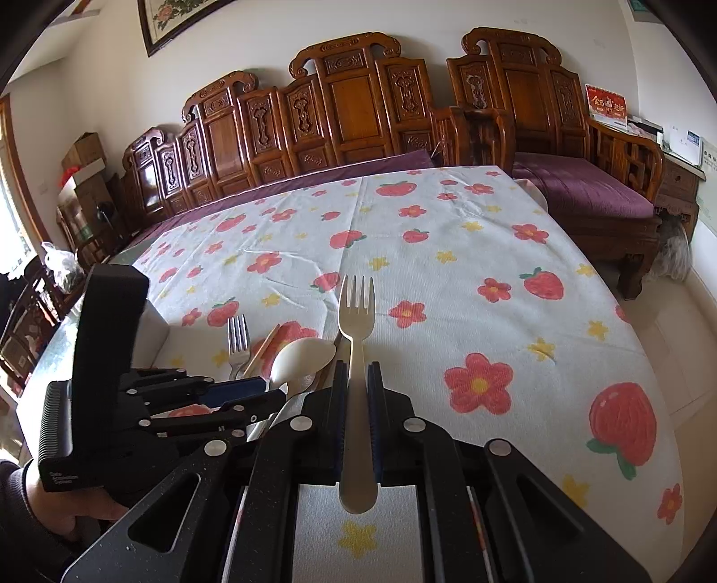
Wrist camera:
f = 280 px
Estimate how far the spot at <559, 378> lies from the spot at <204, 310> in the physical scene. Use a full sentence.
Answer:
The direct distance between the spot at <204, 310> and the spot at <559, 378> works out to 16.2 inches.
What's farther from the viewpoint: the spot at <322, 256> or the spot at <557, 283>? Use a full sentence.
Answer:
Of the spot at <322, 256> and the spot at <557, 283>, the one with the larger depth is the spot at <322, 256>.
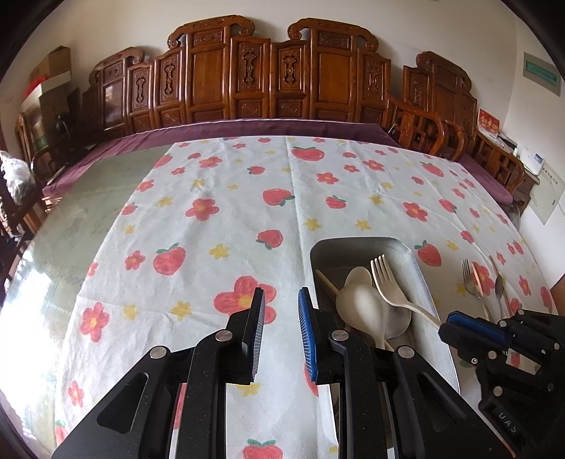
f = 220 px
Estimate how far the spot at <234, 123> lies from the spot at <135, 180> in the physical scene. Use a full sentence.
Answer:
The direct distance between the spot at <135, 180> and the spot at <234, 123> works out to 29.4 inches.
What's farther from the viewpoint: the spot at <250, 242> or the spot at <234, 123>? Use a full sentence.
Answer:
Of the spot at <250, 242> and the spot at <234, 123>, the one with the larger depth is the spot at <234, 123>.
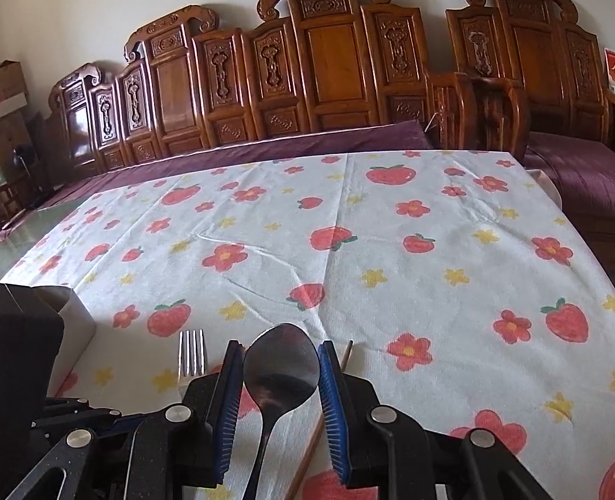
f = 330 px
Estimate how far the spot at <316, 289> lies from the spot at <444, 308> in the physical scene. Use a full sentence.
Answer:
The direct distance between the spot at <444, 308> and the spot at <316, 289> works out to 4.7 inches.
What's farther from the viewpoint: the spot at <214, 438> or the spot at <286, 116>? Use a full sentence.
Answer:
Of the spot at <214, 438> and the spot at <286, 116>, the one with the larger depth is the spot at <286, 116>.
